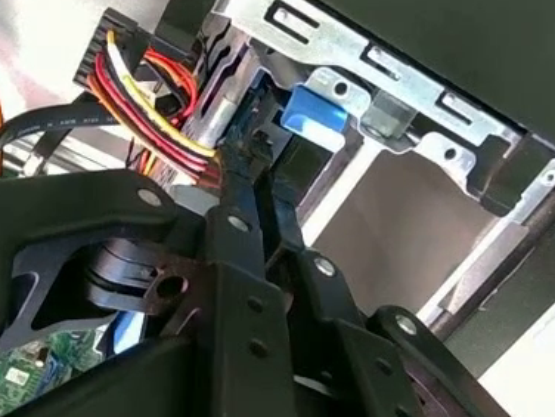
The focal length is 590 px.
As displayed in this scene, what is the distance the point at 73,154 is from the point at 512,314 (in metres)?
0.231

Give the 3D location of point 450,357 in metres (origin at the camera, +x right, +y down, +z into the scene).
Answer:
(0.033, 0.028, 0.116)

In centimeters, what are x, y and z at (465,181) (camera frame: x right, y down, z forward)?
(5.1, -0.7, 16.8)

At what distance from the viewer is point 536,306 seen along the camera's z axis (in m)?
0.170

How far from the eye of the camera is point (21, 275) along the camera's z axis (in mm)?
86

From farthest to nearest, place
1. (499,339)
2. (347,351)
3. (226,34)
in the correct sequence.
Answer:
(226,34), (499,339), (347,351)

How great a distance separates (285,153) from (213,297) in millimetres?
79

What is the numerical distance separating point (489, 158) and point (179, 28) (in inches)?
3.38

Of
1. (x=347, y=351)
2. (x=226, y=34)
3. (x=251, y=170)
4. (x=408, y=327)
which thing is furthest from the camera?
(x=226, y=34)

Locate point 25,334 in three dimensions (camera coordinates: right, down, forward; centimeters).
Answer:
(-4.5, 2.3, 9.9)

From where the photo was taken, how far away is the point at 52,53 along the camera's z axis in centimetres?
28.5

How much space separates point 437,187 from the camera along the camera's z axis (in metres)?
0.230

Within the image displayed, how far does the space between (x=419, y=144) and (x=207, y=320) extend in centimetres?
9.4

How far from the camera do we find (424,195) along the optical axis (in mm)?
237

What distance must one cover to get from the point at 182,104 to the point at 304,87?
74 mm

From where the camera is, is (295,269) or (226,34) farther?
(226,34)

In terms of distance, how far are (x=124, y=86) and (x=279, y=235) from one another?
2.33 inches

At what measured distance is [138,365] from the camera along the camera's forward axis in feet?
0.254

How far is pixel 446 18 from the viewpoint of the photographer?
0.433 feet

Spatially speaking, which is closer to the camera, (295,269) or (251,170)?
(295,269)

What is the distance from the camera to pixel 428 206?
9.13 inches

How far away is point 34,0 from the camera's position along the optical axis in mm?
273

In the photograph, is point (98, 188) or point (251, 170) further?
point (251, 170)
